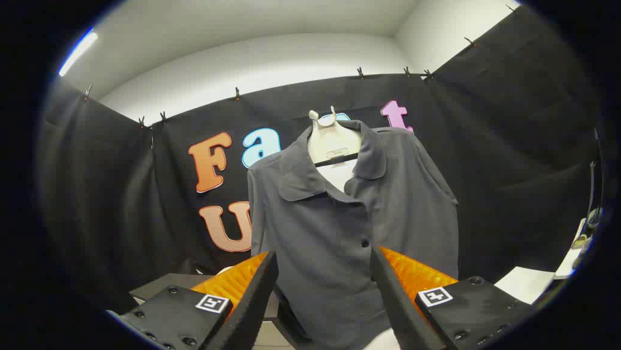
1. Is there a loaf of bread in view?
No, there is no loaf of bread in view.
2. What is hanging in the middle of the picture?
It is a dark grey shirt with a collar.
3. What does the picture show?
A dark grey collared shirt hangs in front of black curtains decorated with colourful letters, with a gripper's black and orange fingers at the bottom.
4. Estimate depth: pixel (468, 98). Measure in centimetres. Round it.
~94 cm
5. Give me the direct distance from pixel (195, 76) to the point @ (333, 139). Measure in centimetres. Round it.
~159 cm
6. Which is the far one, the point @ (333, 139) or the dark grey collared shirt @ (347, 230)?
the point @ (333, 139)
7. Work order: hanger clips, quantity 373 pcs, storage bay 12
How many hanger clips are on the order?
373 pcs
